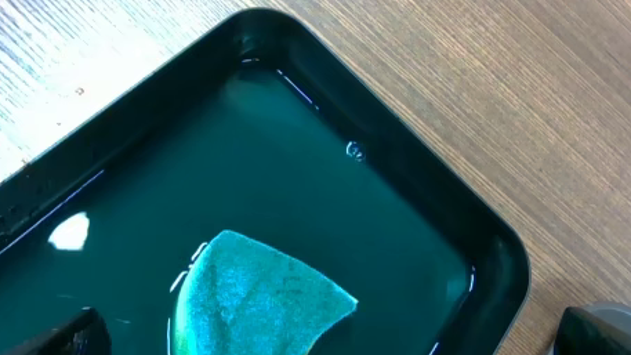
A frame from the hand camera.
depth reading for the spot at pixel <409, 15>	0.29 meters
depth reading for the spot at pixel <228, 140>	0.22 meters
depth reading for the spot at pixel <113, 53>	0.23 meters
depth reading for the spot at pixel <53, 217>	0.19 meters
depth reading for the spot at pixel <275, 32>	0.22 meters
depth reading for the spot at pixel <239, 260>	0.18 meters
